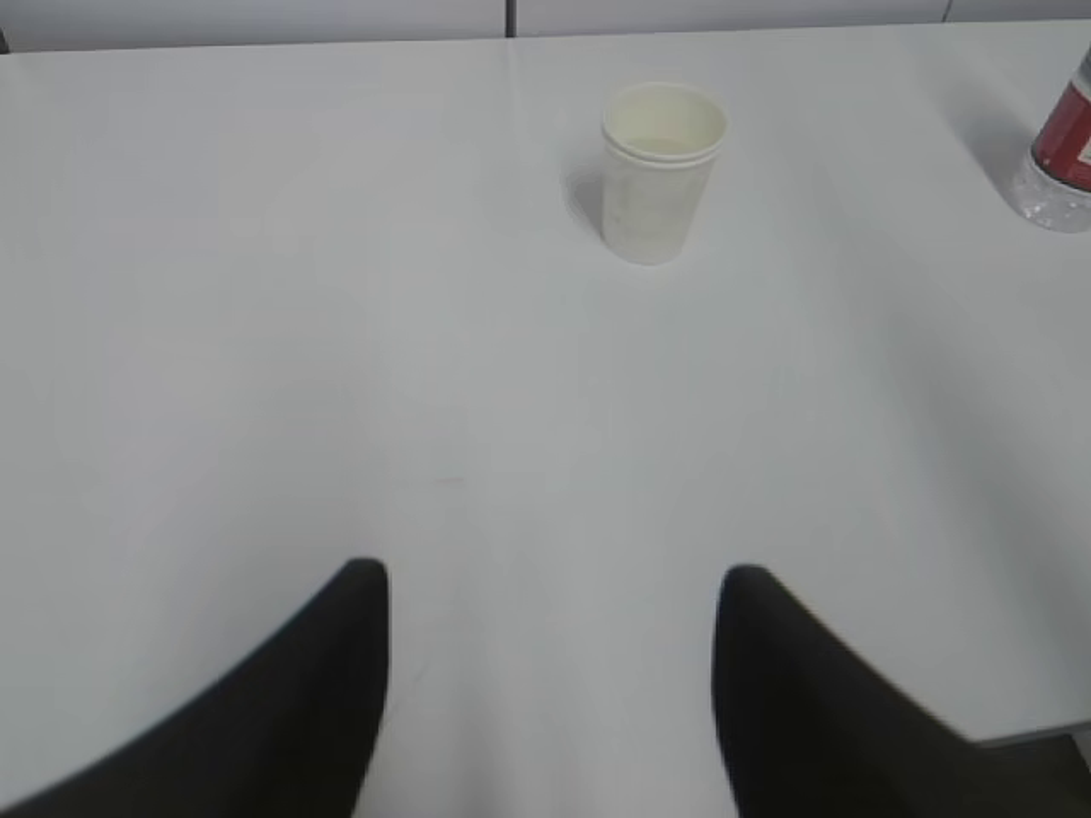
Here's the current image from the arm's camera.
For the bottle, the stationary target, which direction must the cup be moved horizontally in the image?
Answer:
right
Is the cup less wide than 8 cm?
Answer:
yep
